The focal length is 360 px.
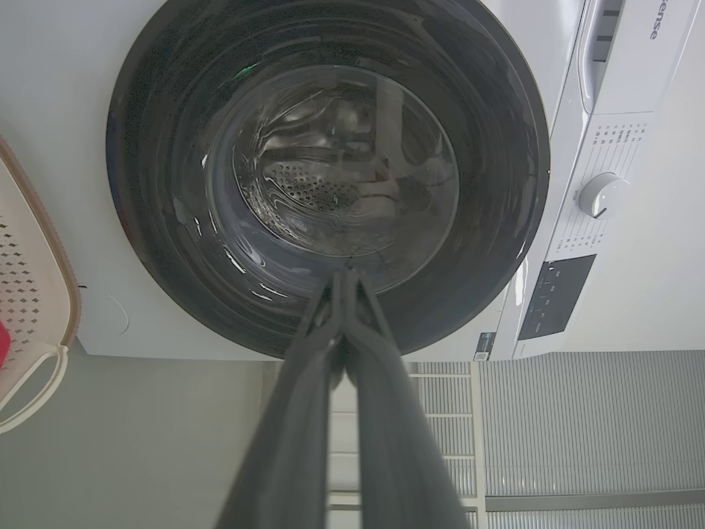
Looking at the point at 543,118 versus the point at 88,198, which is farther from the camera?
the point at 88,198

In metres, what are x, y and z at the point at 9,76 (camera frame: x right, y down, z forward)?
(-0.379, -0.207, 0.378)

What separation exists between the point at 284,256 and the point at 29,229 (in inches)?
12.04

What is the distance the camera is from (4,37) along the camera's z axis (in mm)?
356

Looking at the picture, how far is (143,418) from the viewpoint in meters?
0.85

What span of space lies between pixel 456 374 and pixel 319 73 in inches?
73.67

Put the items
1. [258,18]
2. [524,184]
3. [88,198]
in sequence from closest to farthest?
[258,18] < [524,184] < [88,198]

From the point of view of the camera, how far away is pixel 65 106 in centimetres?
39.5

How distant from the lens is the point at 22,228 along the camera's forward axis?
1.356 ft

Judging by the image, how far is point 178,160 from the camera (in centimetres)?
40.3

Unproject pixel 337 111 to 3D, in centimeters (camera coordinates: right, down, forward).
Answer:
(-1.8, -18.0, 41.8)

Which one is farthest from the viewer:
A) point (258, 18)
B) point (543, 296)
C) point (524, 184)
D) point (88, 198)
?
point (543, 296)

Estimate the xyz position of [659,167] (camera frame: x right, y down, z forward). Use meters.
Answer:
(0.396, -0.125, 0.444)

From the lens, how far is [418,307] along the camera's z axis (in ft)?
1.64

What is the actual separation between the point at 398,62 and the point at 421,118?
72 millimetres

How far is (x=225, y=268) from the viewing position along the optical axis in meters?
0.48

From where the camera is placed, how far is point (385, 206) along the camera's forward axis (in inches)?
18.87

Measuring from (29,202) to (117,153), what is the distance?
12.1 centimetres

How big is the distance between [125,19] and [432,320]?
1.610 feet

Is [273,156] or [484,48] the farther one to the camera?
[273,156]

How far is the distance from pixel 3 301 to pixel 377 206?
491mm

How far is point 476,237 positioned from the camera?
0.44 m
